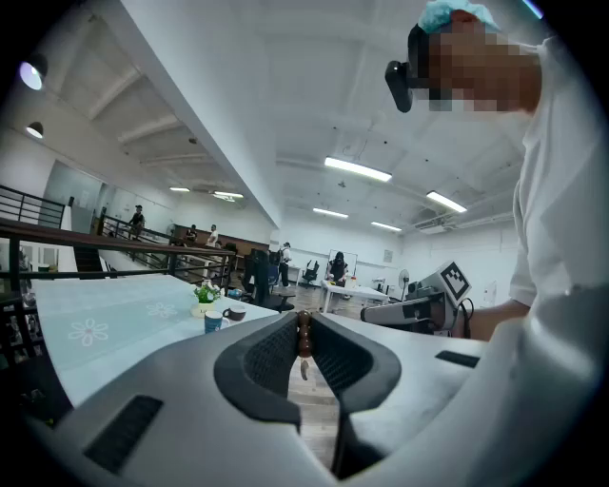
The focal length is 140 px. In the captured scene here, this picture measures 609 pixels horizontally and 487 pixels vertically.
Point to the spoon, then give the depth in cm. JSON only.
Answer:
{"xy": [304, 343], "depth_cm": 9.5}

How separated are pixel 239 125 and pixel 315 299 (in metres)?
4.654

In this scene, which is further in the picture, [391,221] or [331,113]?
[391,221]

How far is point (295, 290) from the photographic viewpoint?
496.0 centimetres

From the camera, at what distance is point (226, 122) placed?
1.345 metres

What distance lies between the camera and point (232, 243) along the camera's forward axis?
5.604 m

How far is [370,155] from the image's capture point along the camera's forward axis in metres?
2.808

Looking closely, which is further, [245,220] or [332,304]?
[245,220]

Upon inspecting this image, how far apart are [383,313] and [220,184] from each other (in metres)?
6.391

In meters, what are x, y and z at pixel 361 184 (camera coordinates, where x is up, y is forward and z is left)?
(1.693, 3.815, -1.632)

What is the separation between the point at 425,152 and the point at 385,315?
3.703 m

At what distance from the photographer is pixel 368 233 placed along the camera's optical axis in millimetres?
6033

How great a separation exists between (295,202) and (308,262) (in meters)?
2.508

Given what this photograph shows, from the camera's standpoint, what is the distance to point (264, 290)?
1867mm

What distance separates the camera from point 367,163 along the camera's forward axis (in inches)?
120.72

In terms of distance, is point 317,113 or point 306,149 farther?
point 306,149

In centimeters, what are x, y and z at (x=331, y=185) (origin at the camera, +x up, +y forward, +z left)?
(177.5, 419.2, -83.8)

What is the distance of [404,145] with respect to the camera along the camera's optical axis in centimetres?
222.5
